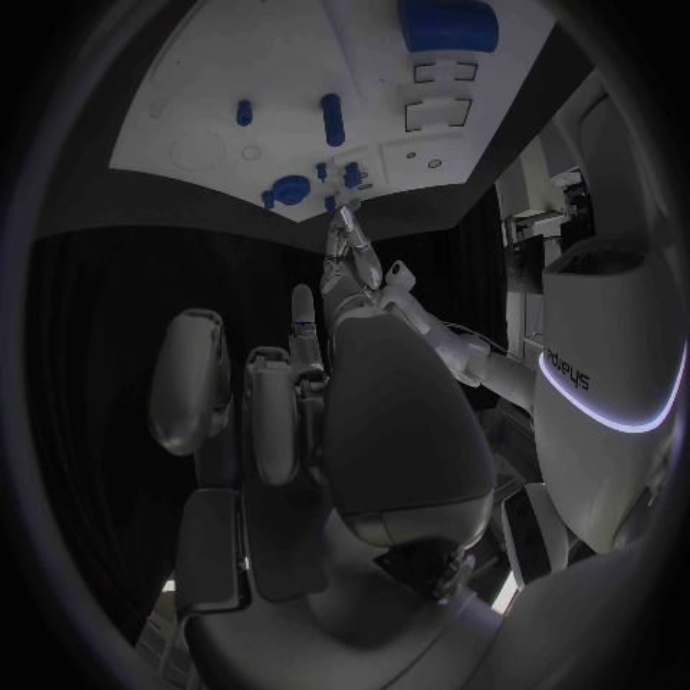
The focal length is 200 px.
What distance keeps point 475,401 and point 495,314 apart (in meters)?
0.547

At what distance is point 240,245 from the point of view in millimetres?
429

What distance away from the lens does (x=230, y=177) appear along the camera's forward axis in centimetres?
20.5

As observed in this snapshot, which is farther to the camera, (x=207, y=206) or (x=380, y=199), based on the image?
(x=380, y=199)

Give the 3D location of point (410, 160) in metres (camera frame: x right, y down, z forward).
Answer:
(0.105, -0.219, 0.227)

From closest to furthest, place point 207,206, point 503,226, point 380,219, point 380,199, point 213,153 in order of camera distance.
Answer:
point 213,153
point 207,206
point 380,199
point 380,219
point 503,226

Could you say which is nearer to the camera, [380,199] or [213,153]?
[213,153]

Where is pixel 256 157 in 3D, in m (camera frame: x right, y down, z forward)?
(-0.103, -0.187, 0.185)

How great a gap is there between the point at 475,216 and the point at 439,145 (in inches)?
54.19

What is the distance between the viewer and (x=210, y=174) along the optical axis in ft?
0.596

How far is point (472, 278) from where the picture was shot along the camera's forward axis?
1171mm

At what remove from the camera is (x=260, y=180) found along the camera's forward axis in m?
0.235

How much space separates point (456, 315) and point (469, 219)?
59.1 cm

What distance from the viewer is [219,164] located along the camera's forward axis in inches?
6.75

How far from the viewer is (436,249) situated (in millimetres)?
1215

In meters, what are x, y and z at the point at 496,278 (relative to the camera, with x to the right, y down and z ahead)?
(1.158, -0.390, 1.119)

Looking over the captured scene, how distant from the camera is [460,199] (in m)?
0.373

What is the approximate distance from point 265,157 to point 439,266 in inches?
52.24

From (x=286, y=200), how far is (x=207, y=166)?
138 mm

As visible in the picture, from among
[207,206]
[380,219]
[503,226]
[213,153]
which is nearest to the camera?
[213,153]

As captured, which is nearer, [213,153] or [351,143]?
[213,153]

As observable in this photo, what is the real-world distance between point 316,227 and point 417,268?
0.893 m

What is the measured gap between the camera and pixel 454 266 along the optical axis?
119.3cm
